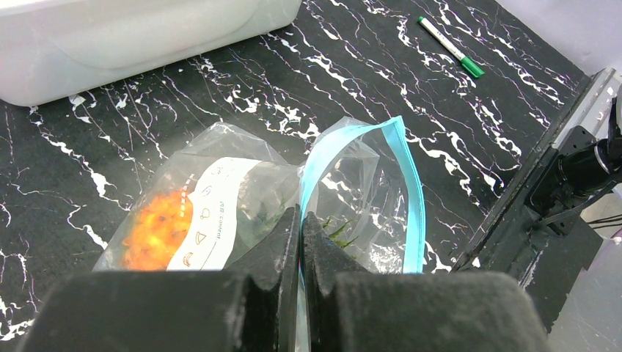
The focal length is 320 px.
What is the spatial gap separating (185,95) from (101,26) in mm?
116

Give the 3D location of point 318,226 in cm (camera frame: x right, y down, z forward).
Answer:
(0.5, 1.8, 12.0)

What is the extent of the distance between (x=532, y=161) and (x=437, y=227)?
8.16 inches

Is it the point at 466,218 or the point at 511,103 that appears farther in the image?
the point at 511,103

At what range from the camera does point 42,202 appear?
0.313m

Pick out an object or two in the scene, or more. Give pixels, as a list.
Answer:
- green crown [339,232]

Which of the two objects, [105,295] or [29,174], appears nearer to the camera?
[105,295]

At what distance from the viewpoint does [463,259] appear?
1.268 ft

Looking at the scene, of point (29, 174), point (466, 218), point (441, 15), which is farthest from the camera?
point (441, 15)

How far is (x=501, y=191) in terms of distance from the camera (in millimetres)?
436

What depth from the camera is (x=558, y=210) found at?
17.11 inches

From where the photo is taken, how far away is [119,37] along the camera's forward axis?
31.0 cm

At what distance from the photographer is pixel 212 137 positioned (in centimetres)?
37.3

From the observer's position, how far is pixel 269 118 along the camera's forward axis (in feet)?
1.321

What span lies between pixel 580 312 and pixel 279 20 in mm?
542

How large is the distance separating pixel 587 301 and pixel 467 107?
0.300m

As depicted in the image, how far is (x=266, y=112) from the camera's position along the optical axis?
0.405 m

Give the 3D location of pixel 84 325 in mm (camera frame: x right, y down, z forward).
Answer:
(-22, 15, 31)
